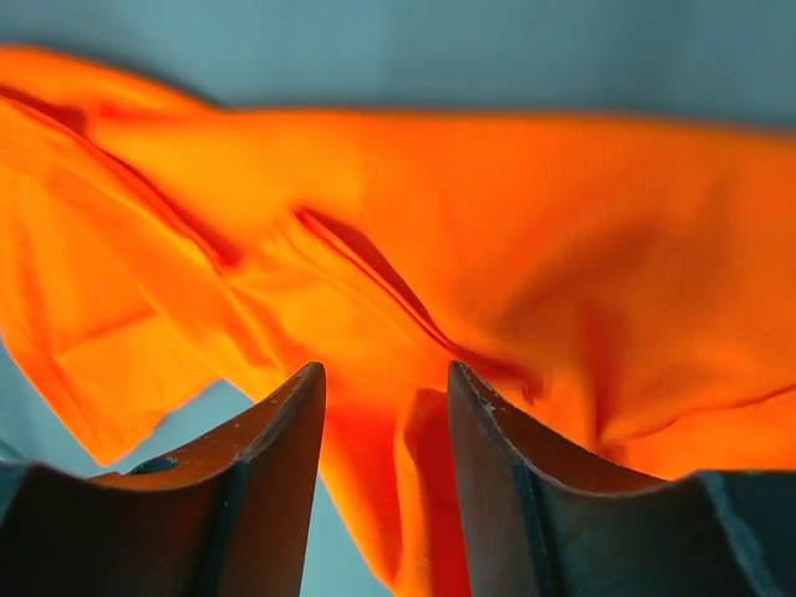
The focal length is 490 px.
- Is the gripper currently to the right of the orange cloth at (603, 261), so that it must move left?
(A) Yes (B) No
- B
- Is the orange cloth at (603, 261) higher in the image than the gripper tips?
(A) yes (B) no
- A
